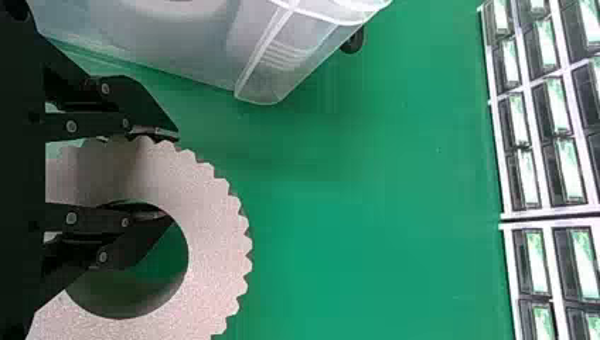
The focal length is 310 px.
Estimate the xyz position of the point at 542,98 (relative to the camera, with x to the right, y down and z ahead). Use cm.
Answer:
(29.2, -9.0, 36.5)

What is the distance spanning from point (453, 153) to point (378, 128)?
0.12 meters

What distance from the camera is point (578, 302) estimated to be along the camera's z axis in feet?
0.98

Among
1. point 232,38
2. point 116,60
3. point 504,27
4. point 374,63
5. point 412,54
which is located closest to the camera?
point 232,38

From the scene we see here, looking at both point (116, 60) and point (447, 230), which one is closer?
point (116, 60)

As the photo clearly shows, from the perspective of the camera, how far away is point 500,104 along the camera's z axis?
412 millimetres

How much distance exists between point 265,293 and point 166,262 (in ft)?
0.25

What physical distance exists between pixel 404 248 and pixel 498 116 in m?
0.25

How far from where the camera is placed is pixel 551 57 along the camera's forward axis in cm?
36.4

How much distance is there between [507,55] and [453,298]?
329 mm

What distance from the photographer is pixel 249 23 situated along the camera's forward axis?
0.17m

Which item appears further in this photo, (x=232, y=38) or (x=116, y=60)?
(x=116, y=60)

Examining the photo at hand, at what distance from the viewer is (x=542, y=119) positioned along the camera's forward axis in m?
0.36

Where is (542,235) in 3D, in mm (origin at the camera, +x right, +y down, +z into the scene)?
(269, 70, 337)

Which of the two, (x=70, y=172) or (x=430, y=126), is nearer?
(x=70, y=172)

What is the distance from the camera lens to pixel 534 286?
0.34 meters

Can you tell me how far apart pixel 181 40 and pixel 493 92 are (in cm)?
41.5

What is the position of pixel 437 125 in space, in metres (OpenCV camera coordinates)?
(0.167, -0.058, 0.372)

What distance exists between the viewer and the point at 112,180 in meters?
0.14

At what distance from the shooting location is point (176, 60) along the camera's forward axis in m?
0.22

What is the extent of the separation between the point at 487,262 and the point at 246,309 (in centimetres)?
29.1

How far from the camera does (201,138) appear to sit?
0.24 m

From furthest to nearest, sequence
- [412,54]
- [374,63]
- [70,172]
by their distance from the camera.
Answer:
[412,54] > [374,63] > [70,172]
